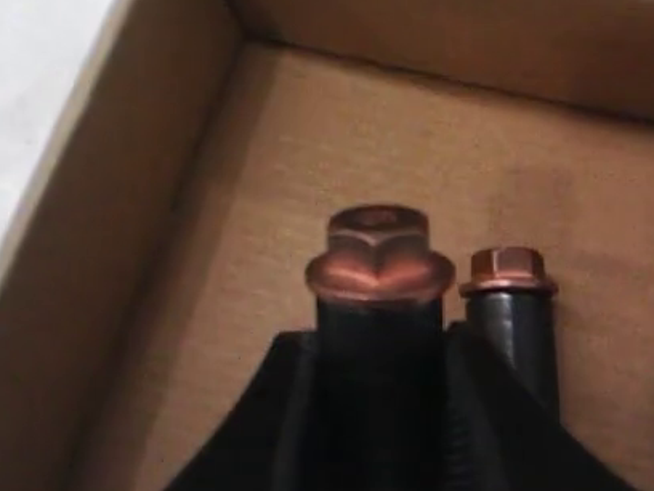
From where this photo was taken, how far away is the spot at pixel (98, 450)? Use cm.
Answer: 20.2cm.
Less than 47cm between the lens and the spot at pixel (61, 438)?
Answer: Yep.
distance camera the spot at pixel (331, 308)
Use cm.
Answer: 10.5cm.
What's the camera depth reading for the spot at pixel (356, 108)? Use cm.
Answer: 22.2cm.
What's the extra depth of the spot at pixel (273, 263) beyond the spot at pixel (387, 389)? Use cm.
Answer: 10.5cm.
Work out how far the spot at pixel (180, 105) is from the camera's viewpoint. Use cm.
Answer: 20.8cm.
